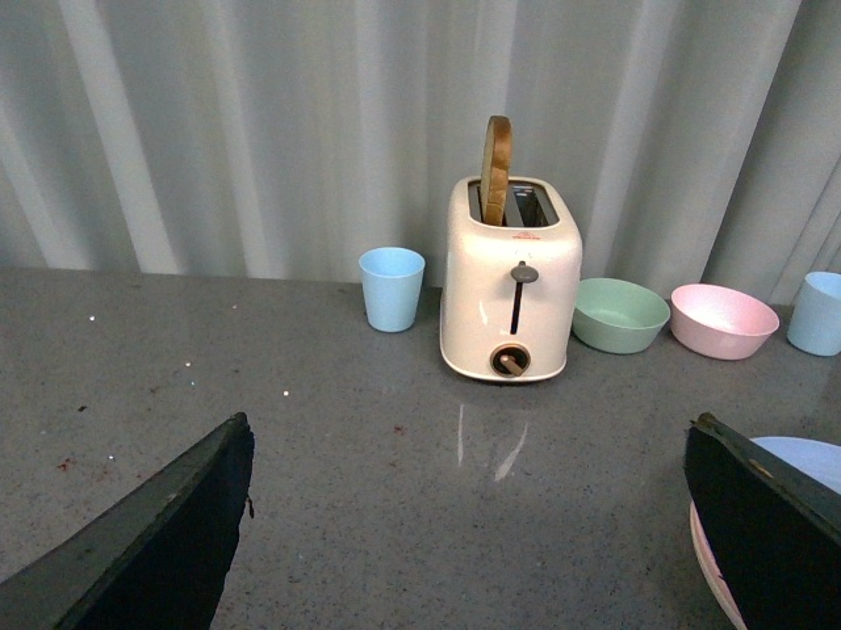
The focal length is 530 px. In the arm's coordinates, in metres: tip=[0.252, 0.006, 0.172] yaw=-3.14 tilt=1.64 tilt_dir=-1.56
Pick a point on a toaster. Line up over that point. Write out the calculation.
Toaster: pixel (513, 276)
Going straight down, the gripper lands: below the picture
Error right in the picture ≈ 0.076 m
Error up in the picture ≈ 0.354 m
Picture right, in the arm's axes = (cos(yaw), sin(yaw)) = (cos(-3.14), sin(-3.14)) = (-1.000, -0.002)
Picture up, in the arm's axes = (-sin(yaw), cos(yaw)) = (0.002, -1.000)
Move = error right · picture right + error up · picture up = 0.076 · (-1.000, -0.002) + 0.354 · (0.002, -1.000) = (-0.075, -0.354) m
Target = tip + move = (0.252, 0.006) + (-0.075, -0.354) = (0.177, -0.348) m
Distance to move = √((-0.075)² + (-0.354)²) = 0.362 m
Lined up to begin with (within 0.02 m)? 0.362 ≥ 0.02, so no
